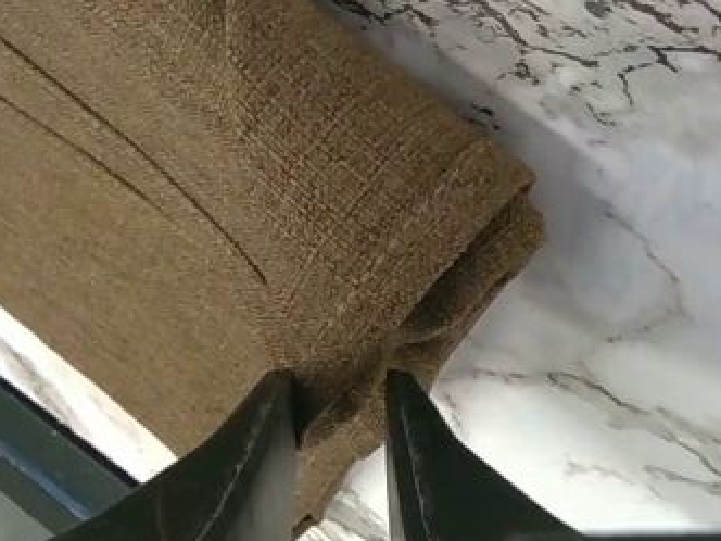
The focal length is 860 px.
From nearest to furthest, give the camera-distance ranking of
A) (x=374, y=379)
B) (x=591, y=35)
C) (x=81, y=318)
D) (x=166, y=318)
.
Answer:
(x=591, y=35)
(x=374, y=379)
(x=166, y=318)
(x=81, y=318)

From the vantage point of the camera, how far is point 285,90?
133 millimetres

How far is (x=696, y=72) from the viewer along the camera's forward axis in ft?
0.39

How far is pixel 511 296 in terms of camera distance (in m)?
0.16

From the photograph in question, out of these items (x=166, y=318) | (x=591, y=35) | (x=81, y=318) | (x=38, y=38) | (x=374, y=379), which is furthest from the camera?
(x=81, y=318)

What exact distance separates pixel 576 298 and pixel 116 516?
96mm

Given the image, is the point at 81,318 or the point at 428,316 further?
the point at 81,318

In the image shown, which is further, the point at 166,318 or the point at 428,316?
the point at 166,318

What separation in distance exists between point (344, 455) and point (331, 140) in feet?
0.33

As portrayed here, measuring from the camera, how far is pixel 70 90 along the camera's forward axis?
190mm

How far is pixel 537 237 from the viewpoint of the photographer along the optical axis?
139 millimetres

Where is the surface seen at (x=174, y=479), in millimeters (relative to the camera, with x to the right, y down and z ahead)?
(-21, 24, 97)

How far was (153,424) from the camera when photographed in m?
0.26

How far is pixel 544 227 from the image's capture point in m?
0.14

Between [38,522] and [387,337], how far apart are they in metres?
0.41

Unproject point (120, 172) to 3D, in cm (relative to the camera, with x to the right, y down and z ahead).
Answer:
(-5.6, -2.3, 19.9)

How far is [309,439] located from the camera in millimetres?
158

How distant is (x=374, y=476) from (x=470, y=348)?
0.07 m

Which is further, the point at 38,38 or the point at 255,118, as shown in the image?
the point at 38,38

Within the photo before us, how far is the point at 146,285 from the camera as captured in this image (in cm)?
22.5

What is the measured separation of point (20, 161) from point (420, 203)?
0.14 meters

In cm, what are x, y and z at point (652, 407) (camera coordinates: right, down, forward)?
(5.5, 2.6, 16.0)

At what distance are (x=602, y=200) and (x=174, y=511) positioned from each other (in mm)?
86
